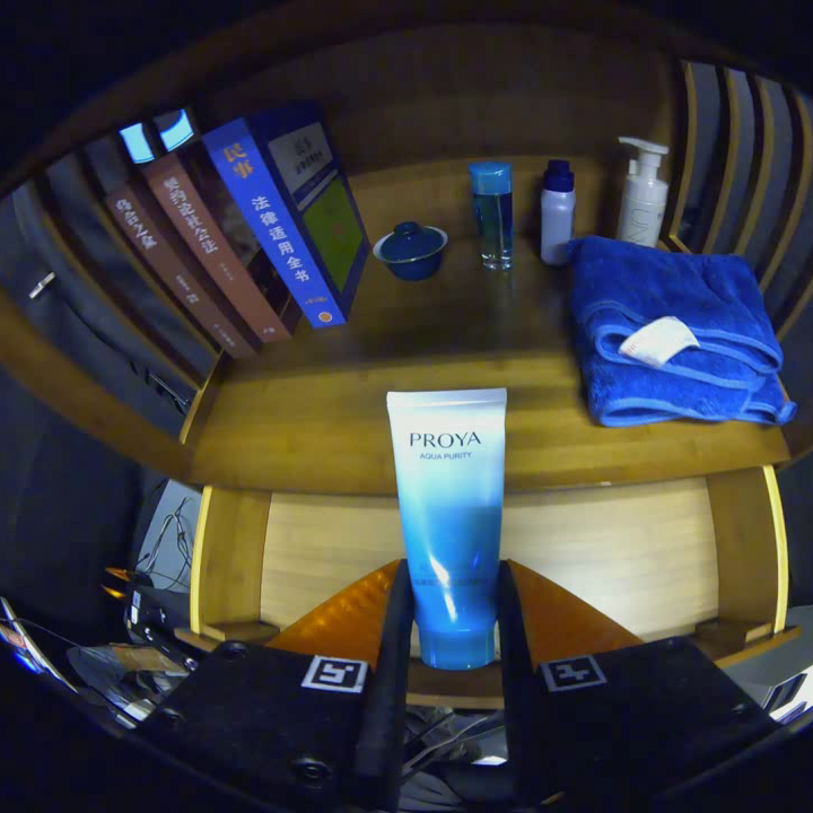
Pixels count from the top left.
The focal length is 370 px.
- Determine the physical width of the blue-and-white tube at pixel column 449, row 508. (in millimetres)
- ~33 millimetres
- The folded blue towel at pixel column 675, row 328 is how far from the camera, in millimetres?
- ~207 millimetres
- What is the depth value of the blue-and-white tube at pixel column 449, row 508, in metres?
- ~0.114 metres
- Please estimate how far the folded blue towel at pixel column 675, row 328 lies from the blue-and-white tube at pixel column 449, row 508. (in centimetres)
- ~20.1 centimetres
